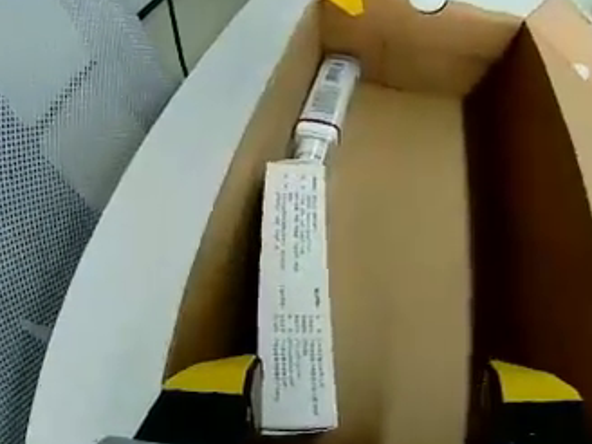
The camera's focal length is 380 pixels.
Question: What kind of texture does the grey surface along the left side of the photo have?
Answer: A mesh with small holes

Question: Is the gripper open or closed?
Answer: The gripper is open, with its two jaws wide apart.

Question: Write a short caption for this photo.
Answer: A gripper reaches into an open cardboard box holding a slim white carton and a small white container.

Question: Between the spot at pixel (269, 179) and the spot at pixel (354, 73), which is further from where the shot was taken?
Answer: The spot at pixel (354, 73).

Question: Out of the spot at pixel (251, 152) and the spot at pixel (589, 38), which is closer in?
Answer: The spot at pixel (251, 152).

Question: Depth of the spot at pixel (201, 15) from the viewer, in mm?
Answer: 1815 millimeters.

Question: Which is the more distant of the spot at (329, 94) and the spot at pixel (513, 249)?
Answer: The spot at (329, 94).

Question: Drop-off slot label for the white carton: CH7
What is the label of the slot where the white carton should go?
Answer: CH7

